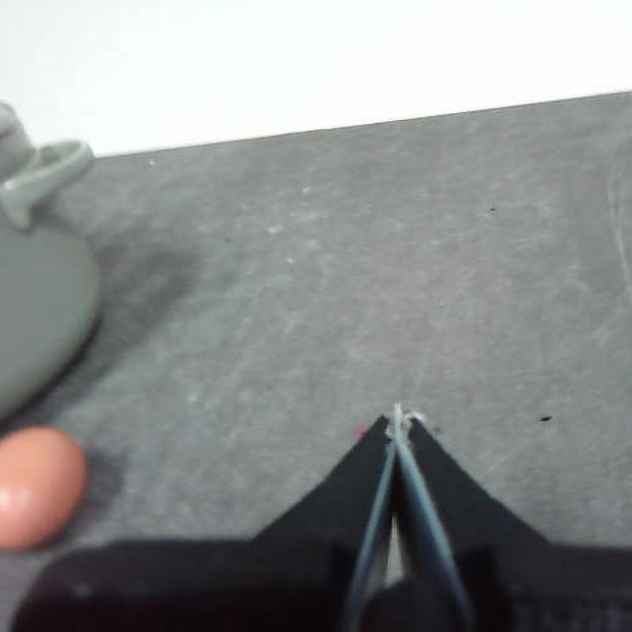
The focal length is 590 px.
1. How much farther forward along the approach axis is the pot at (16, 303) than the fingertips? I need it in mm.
Around 174 millimeters.
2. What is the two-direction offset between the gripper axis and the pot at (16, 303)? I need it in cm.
Left: 19.9 centimeters and down: 3.4 centimeters.
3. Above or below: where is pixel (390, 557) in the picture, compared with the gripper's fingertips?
Below.
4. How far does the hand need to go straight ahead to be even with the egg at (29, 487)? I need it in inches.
Around 3.6 inches.
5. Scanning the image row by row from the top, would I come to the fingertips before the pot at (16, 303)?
No.
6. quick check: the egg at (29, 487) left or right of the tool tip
Left.
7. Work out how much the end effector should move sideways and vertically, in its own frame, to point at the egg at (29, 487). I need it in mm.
Left: 156 millimeters and down: 86 millimeters.
